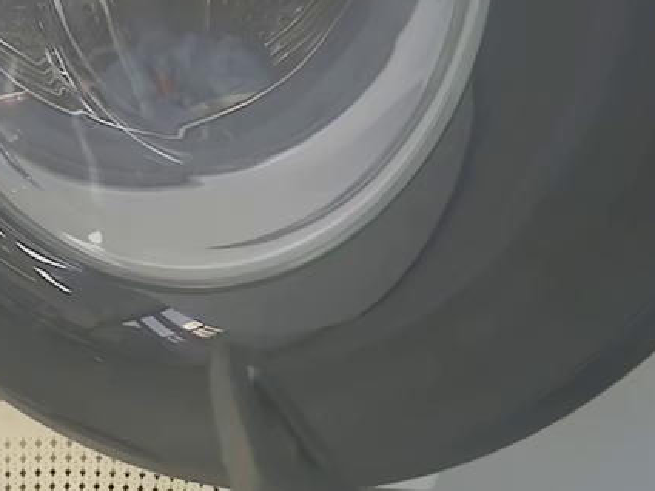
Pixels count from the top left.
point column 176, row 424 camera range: 37.3 cm
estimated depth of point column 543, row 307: 28.6 cm
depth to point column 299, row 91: 46.9 cm
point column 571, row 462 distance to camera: 78.5 cm
